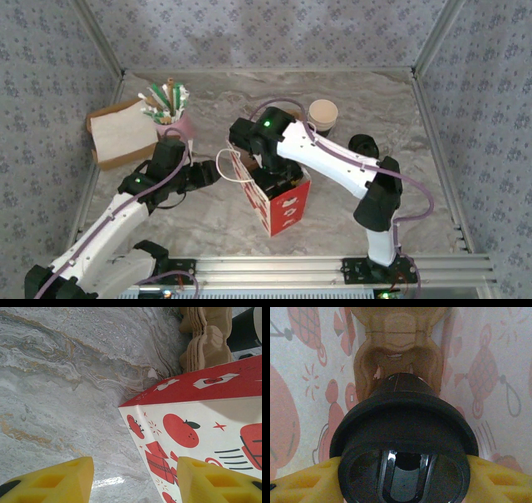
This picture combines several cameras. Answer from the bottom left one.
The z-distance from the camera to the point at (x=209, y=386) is 141 mm.
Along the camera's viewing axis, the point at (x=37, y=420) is 182 mm out.
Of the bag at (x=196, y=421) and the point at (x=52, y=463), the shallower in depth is the bag at (x=196, y=421).
